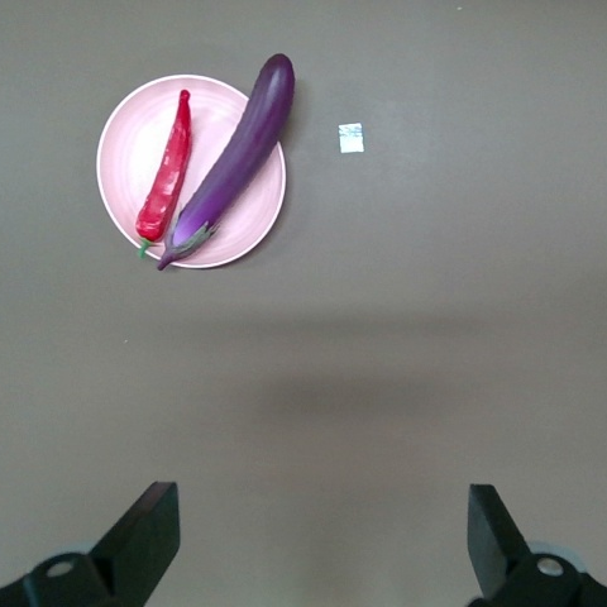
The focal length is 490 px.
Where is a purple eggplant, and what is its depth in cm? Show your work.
Position in the image: (256, 135)
Edge pixels: (181, 258), (291, 66)
Size in pixels = √((291 - 181)² + (258 - 66)²) = 221 px
True size ≈ 22.3 cm
Distance from the camera = focal length · true size / size in pixels = 490 · 22.3 / 221 = 49.4 cm
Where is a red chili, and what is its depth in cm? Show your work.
Position in the image: (154, 218)
Edge pixels: (141, 256), (190, 113)
Size in pixels = √((190 - 141)² + (256 - 113)²) = 151 px
True size ≈ 15.8 cm
Distance from the camera = focal length · true size / size in pixels = 490 · 15.8 / 151 = 51.3 cm
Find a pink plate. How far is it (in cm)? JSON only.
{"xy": [138, 127], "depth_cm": 52.2}
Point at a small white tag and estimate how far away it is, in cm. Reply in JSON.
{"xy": [350, 133], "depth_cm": 53.5}
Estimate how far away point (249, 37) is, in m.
0.515
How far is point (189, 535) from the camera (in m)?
0.621
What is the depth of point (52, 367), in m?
0.577
